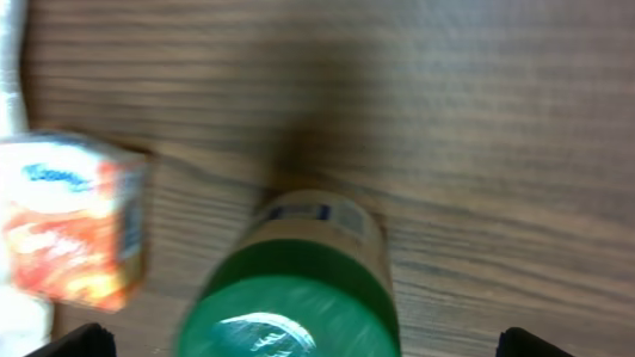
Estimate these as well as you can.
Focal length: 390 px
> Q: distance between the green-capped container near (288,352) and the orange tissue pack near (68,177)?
117 millimeters
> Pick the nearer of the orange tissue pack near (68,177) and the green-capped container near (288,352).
the green-capped container
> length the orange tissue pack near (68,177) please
77 millimeters
